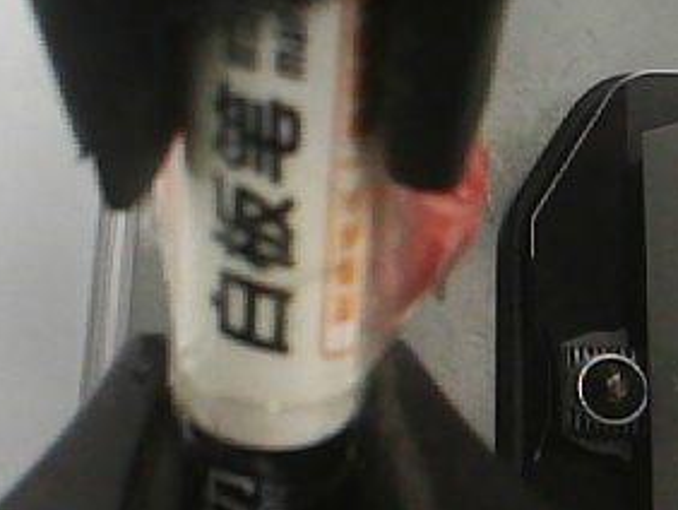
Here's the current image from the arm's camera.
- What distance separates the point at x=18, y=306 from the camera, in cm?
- It's 36.6 centimetres away.
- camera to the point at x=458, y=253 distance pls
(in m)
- 0.110 metres.
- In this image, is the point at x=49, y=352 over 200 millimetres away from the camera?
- yes
